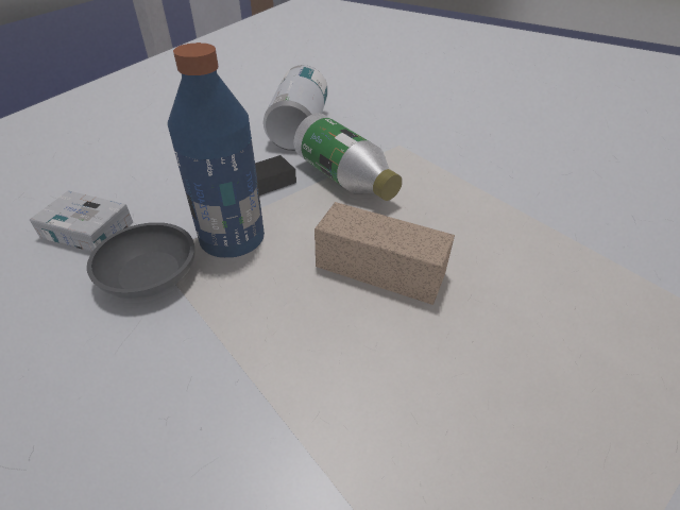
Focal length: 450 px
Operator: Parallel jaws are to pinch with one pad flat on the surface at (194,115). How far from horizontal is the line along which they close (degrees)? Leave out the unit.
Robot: 29
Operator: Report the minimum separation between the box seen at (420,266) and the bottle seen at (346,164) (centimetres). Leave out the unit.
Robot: 5.6
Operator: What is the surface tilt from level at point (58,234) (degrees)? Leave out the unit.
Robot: 90
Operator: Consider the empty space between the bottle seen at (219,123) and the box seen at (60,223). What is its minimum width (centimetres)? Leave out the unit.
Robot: 7.4
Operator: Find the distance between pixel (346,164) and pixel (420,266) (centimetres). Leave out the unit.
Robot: 15.8
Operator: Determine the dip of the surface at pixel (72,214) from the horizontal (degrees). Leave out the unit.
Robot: 0
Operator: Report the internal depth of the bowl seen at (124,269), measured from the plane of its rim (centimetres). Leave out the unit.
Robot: 2.1
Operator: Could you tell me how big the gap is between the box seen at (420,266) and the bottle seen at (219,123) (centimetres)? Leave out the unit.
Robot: 6.4
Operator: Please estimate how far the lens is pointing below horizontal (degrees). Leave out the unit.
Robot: 43
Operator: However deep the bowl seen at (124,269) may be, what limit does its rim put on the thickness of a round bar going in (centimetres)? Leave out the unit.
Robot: 8.2
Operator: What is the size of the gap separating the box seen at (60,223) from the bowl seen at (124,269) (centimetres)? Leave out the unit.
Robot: 1.6
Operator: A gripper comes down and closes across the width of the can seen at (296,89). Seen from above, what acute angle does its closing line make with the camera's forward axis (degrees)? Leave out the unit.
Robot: 84
